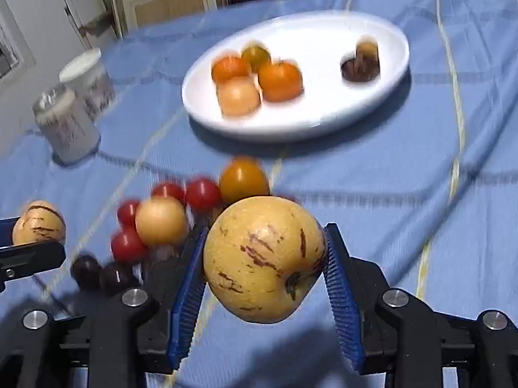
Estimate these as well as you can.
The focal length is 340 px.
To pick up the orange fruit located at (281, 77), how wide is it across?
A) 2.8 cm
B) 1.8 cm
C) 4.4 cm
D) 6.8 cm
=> C
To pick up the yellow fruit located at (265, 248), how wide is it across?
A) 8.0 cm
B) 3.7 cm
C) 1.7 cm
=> B
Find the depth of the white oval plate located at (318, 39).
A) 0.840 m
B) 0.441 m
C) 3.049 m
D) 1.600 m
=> B
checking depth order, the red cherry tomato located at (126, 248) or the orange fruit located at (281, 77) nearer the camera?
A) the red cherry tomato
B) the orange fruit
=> A
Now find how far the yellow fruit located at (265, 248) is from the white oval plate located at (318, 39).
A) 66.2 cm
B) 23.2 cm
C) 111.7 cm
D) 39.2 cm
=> D
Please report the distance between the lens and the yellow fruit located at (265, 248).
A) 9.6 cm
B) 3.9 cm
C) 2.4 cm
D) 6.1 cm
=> A
